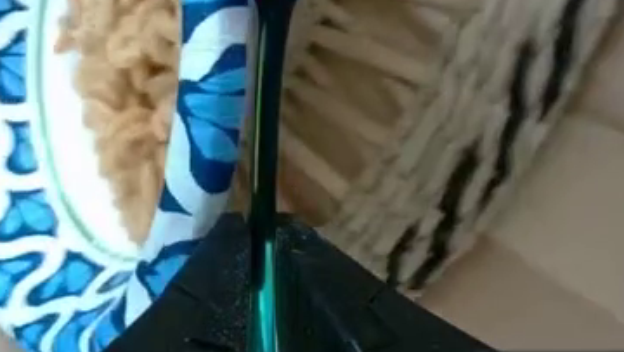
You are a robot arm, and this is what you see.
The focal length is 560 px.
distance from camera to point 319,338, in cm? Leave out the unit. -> 7.5
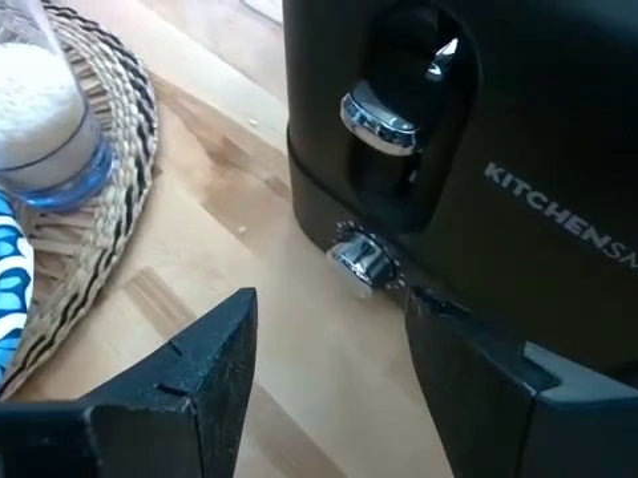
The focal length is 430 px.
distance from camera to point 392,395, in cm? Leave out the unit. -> 19.9
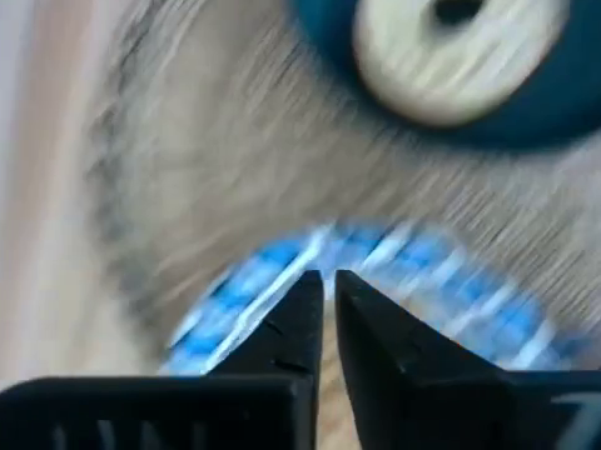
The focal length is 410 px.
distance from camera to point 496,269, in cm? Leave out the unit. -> 22.1
